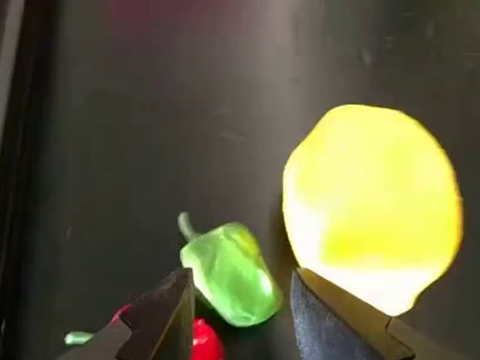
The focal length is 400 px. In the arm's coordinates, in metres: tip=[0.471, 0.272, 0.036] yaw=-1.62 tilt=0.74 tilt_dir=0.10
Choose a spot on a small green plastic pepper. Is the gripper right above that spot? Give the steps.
Small green plastic pepper: pixel (231, 274)
Where the gripper would land: (251, 300)
Offset right in the picture: about -0.006 m
Offset up in the picture: about 0.009 m
Picture right, in the arm's axes = (cos(yaw), sin(yaw)) = (cos(-1.62), sin(-1.62)) = (-0.049, -0.999)
Picture up, in the arm's axes = (-sin(yaw), cos(yaw)) = (0.999, -0.049)
Move = offset right * picture right + offset up * picture up = -0.006 * (-0.049, -0.999) + 0.009 * (0.999, -0.049) = (0.009, 0.006) m
Goal = tip + move = (0.471, 0.272) + (0.009, 0.006) = (0.480, 0.278) m
Length of the move = sqrt(0.009^2 + 0.006^2) = 0.011 m
Lined up (within 0.02 m)? 0.011 < 0.02, so yes
